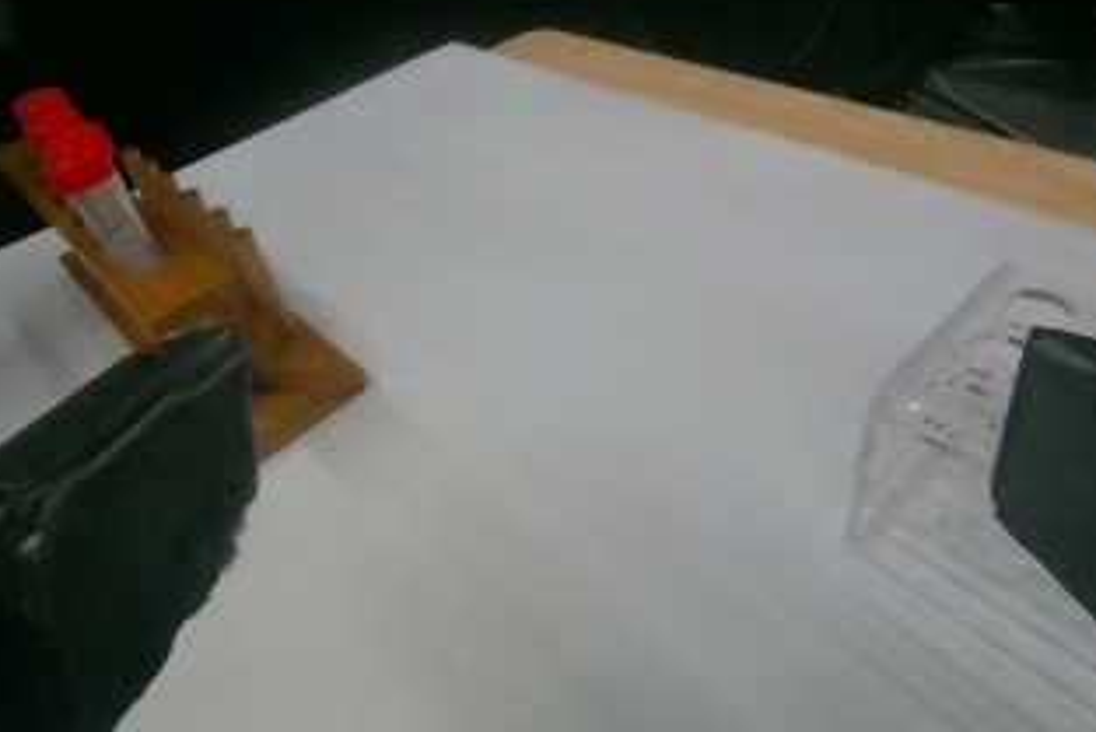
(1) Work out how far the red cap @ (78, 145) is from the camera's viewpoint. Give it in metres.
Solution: 0.273 metres.
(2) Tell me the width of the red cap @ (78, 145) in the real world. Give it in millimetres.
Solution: 24 millimetres.
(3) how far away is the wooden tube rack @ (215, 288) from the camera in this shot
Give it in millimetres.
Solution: 276 millimetres.
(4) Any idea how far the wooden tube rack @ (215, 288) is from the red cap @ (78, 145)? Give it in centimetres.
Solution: 7.1 centimetres.
